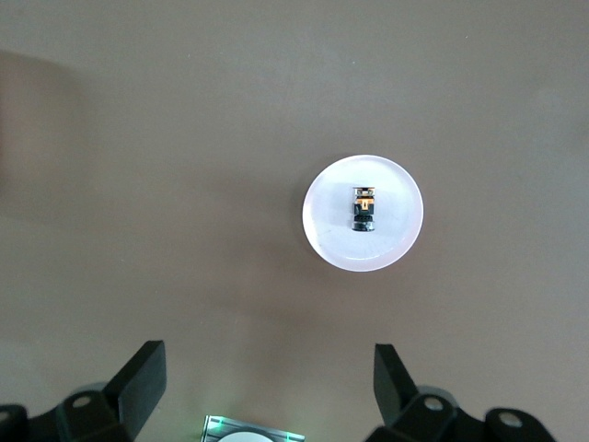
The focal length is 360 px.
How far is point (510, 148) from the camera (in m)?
0.535
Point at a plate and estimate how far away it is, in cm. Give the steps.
Position in the image: (352, 250)
Endpoints: (303, 213), (422, 213)
Apparent span = 422 - 303 = 119 px
Physical span ≈ 18.5 cm
Depth = focal length · physical span / apparent span = 360 · 18.5 / 119 = 56.0 cm
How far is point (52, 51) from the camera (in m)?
0.528
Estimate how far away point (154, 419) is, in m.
0.689
